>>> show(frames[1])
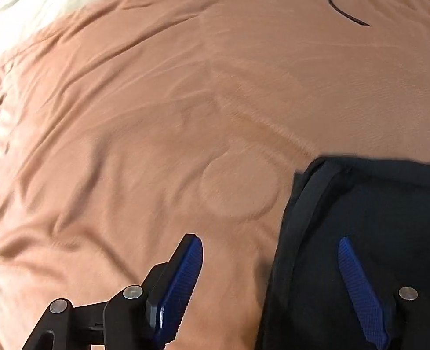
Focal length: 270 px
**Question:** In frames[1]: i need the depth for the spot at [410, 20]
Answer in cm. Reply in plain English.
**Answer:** I'd estimate 20.8 cm.

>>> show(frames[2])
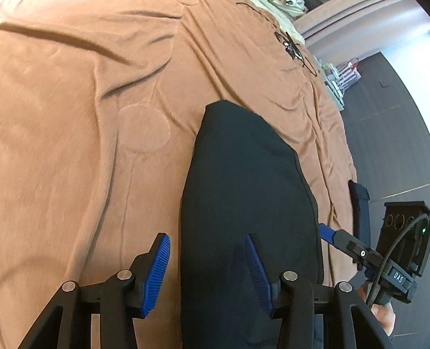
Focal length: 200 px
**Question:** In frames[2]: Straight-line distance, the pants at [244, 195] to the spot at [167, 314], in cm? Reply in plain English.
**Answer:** They're about 11.2 cm apart.

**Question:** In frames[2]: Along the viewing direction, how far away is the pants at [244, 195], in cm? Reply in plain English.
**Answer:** Close to 16.1 cm.

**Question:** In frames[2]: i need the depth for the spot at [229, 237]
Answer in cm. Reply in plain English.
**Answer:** I'd estimate 13.8 cm.

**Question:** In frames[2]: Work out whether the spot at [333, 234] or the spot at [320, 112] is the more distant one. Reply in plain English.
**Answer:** The spot at [320, 112] is the more distant one.

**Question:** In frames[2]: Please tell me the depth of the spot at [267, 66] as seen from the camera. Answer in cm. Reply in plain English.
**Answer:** The camera is 36.2 cm from the spot at [267, 66].

